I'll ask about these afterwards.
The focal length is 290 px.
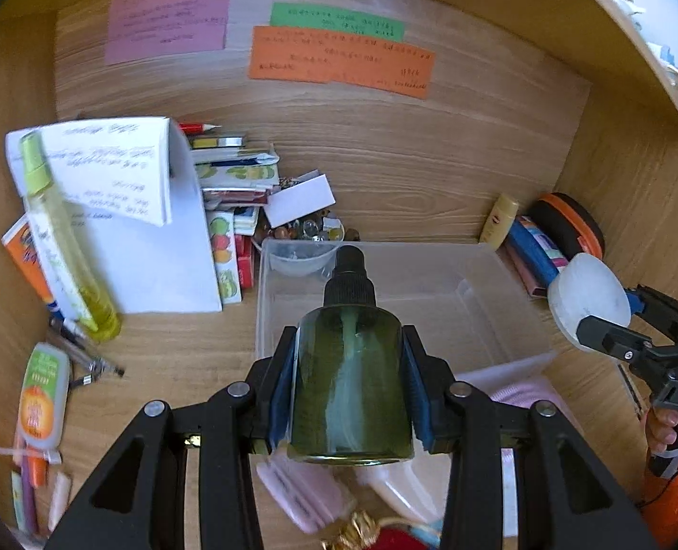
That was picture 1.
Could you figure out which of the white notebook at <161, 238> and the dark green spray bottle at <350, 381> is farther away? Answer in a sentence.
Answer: Of the pair the white notebook at <161, 238> and the dark green spray bottle at <350, 381>, the one farther out is the white notebook.
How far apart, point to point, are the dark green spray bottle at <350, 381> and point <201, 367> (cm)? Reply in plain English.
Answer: Straight-line distance, the dark green spray bottle at <350, 381> to point <201, 367>: 21.8 cm.
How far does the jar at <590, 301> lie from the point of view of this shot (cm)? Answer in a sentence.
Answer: The distance between the lens and the jar at <590, 301> is 12.8 cm.
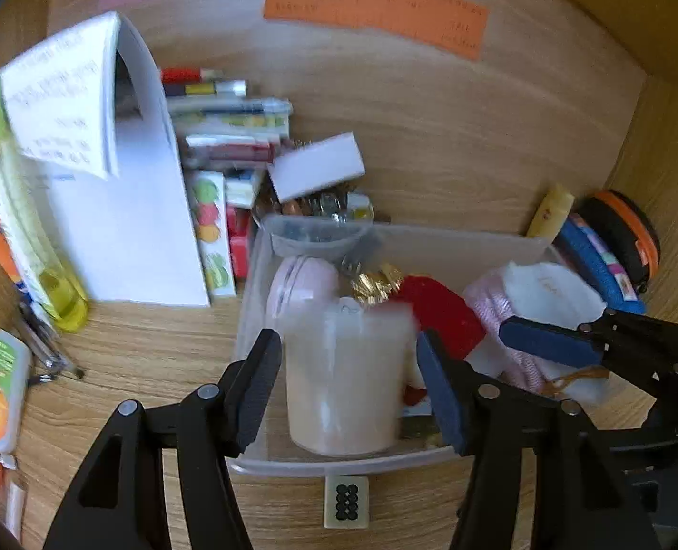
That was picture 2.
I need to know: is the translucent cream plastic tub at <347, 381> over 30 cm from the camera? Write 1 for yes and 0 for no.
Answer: 0
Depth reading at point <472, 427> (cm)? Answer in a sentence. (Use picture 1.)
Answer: Measured from the camera, point <472, 427> is 6.1 cm away.
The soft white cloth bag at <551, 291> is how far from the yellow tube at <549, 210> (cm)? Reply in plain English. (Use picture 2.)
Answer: Straight-line distance, the yellow tube at <549, 210> to the soft white cloth bag at <551, 291>: 22.8 cm.
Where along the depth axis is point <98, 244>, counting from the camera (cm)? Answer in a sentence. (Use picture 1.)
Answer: From where the picture was taken, point <98, 244> is about 20.9 cm away.
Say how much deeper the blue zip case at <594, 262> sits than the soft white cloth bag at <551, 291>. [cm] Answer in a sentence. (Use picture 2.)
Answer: The blue zip case at <594, 262> is farther from the camera than the soft white cloth bag at <551, 291> by 10.6 cm.
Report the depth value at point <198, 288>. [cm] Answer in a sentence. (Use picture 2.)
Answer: The depth of point <198, 288> is 21.4 cm.
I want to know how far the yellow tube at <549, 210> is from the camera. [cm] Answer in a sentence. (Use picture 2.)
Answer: From the lens, the yellow tube at <549, 210> is about 31.0 cm away.
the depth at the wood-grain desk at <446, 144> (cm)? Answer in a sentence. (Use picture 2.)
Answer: The wood-grain desk at <446, 144> is at a depth of 27.9 cm.
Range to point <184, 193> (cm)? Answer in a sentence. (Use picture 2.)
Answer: Measured from the camera, point <184, 193> is 15.6 cm away.
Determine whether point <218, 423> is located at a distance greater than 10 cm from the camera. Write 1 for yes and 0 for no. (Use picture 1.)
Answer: 0
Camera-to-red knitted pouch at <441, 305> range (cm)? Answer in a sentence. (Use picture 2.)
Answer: From where the picture was taken, the red knitted pouch at <441, 305> is about 17.0 cm away.
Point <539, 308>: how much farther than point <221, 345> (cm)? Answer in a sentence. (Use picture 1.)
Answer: Compared with point <221, 345>, point <539, 308> is farther from the lens by 9.7 cm.
